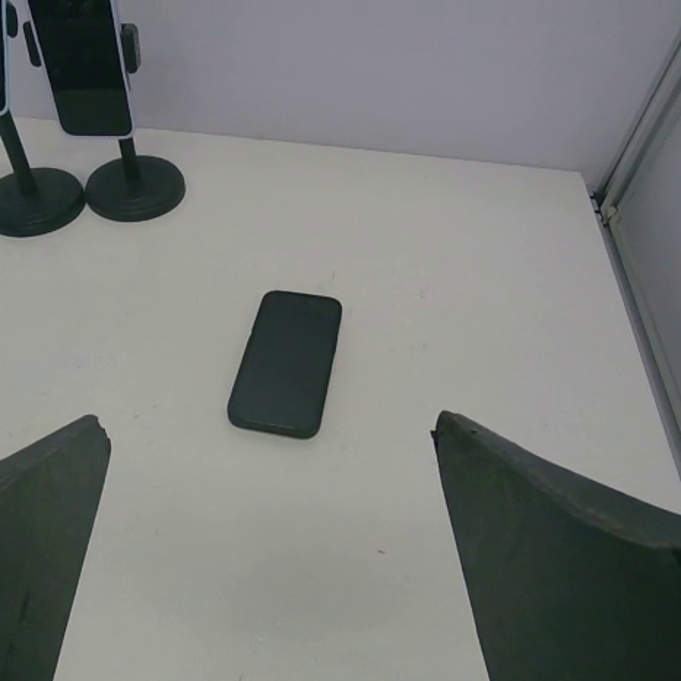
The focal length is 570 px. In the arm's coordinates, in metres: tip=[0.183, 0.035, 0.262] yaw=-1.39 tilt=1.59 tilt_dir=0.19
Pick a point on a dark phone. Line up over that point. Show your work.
Dark phone: pixel (285, 363)
Where the gripper would land: (270, 662)
Gap right in the picture ≈ 0.010 m
Gap up in the picture ≈ 0.228 m
Picture right, in the arm's axes = (cos(yaw), sin(yaw)) = (cos(-1.39), sin(-1.39)) = (0.180, -0.984)
Picture up, in the arm's axes = (-sin(yaw), cos(yaw)) = (0.984, 0.180)
Move = gap right · picture right + gap up · picture up = 0.010 · (0.180, -0.984) + 0.228 · (0.984, 0.180) = (0.226, 0.031) m
New position = tip + move = (0.183, 0.035) + (0.226, 0.031) = (0.409, 0.066) m
Length of the move = √(0.226² + 0.031²) = 0.228 m
Lined up already (within 0.02 m)? 0.228 ≥ 0.02, so no
